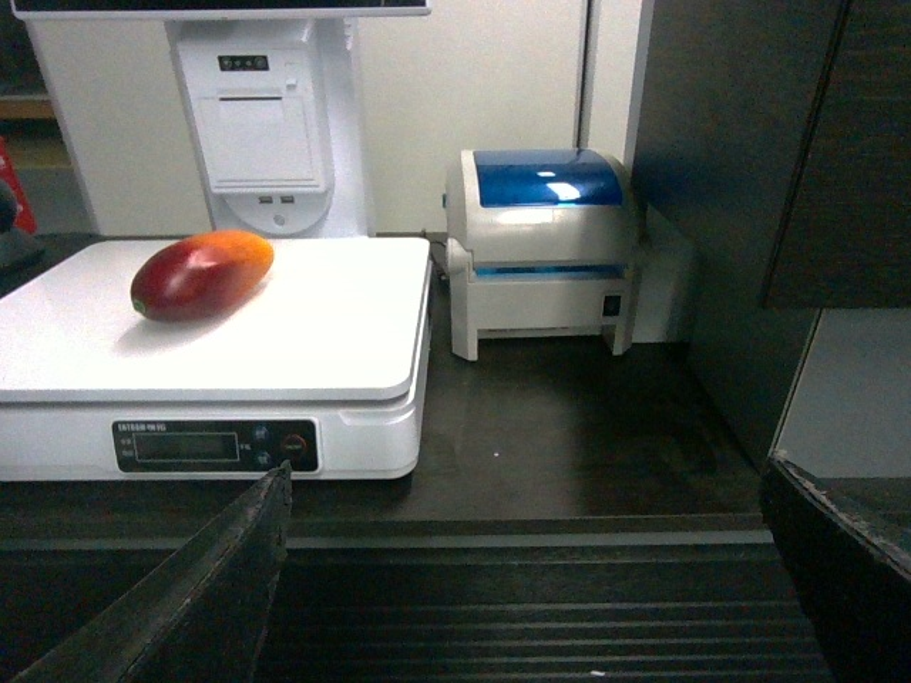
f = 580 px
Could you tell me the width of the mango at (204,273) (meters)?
0.060 meters

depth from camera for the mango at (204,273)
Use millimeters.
408 millimeters

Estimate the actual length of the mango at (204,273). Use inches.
4.4 inches

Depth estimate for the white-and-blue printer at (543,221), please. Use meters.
0.489 meters

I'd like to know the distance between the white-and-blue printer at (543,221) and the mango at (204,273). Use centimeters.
27.1 centimeters

